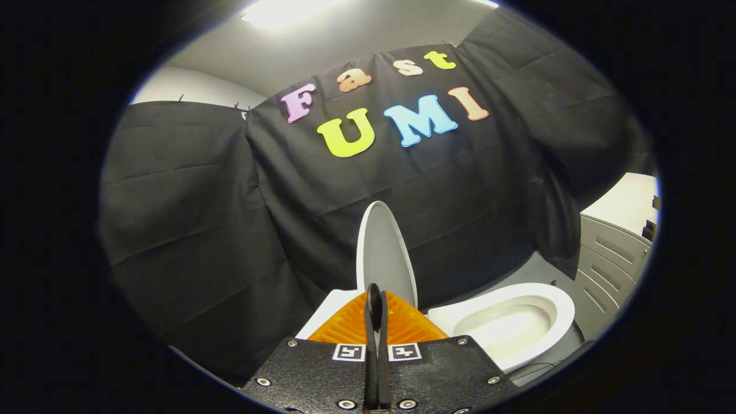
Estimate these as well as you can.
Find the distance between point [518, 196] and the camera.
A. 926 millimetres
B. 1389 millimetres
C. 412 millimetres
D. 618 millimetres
A. 926 millimetres
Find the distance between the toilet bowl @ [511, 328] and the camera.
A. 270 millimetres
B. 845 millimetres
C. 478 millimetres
A. 270 millimetres
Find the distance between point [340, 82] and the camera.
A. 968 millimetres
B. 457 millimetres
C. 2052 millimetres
A. 968 millimetres
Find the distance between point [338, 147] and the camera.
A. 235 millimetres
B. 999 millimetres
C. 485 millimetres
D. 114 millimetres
B. 999 millimetres
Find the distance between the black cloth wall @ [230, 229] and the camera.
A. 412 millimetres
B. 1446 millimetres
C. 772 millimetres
C. 772 millimetres
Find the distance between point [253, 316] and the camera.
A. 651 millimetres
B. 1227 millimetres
A. 651 millimetres
